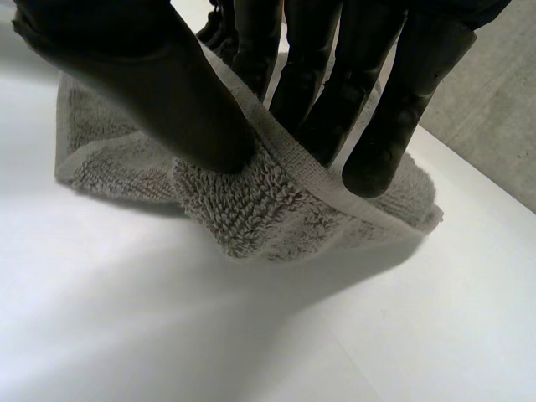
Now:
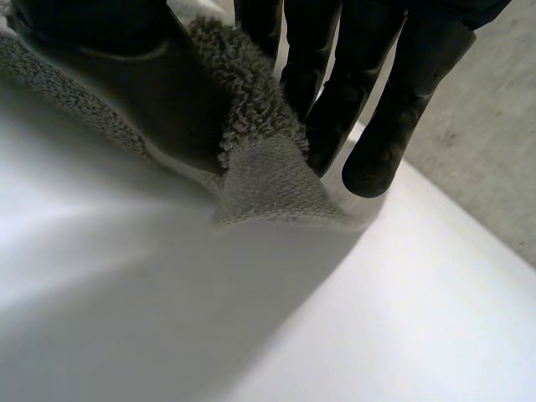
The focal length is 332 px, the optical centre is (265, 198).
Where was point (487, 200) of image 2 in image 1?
out of view
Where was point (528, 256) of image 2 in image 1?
out of view
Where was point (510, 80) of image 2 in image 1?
out of view
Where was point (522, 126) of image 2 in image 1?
out of view
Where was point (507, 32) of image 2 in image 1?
out of view
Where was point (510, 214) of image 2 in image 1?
out of view
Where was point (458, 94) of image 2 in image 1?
out of view
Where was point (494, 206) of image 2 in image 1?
out of view
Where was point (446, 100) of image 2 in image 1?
out of view
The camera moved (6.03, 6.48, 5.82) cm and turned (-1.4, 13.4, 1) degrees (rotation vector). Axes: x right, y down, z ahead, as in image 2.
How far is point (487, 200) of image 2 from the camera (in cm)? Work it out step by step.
In image 1: out of view, so can't triangulate
Estimated depth ~ 52.0 cm
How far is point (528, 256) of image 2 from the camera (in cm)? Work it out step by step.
In image 1: out of view, so can't triangulate
Estimated depth ~ 50.1 cm
